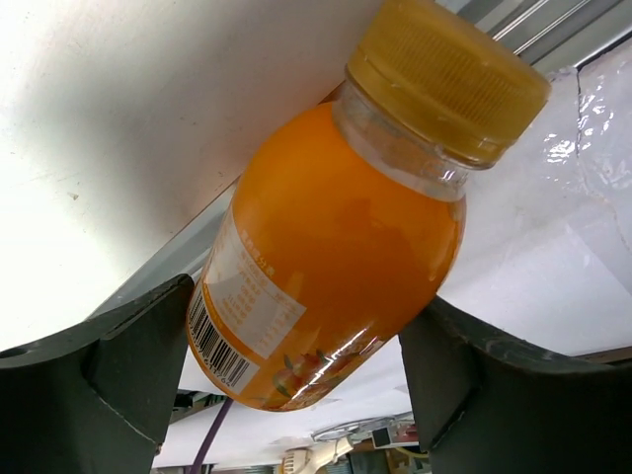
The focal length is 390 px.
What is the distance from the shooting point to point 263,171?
0.091 m

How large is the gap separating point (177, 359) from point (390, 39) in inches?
4.38

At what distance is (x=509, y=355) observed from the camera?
7.4 centimetres

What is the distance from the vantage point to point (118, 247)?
143 mm

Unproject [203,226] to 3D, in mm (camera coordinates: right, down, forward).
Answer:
(-38, -5, 142)

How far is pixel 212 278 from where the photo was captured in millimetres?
110

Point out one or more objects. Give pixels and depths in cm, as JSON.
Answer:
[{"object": "orange bottle", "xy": [326, 257], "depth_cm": 8.5}]

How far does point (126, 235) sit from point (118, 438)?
0.073m

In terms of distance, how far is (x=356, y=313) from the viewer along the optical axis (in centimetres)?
9.1

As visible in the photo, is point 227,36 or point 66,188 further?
point 66,188

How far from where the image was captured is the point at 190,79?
9.5cm

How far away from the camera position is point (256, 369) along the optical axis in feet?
0.354

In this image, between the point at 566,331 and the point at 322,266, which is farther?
the point at 566,331

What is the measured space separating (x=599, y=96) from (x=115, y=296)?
0.642ft

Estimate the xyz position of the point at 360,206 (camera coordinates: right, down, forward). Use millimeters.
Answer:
(11, -7, 82)

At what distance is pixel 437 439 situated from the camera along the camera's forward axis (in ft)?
0.330

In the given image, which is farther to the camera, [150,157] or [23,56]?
[150,157]

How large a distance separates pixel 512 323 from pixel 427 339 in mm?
230
